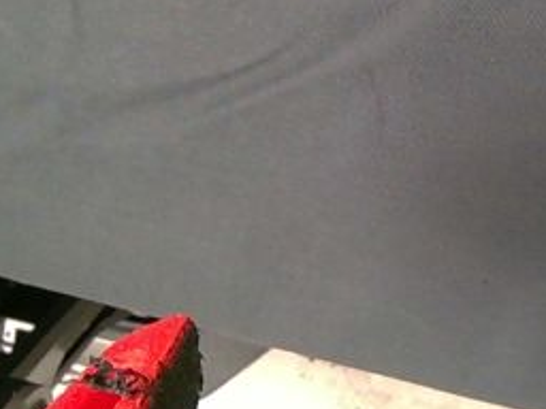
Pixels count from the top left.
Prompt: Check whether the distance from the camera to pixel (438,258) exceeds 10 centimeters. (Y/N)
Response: Y

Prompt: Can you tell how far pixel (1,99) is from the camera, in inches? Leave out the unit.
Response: 9.3

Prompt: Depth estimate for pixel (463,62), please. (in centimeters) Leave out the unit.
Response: 20.4

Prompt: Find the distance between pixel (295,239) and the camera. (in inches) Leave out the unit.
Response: 9.6

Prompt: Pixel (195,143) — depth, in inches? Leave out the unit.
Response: 9.2

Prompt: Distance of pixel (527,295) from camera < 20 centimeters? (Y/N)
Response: N

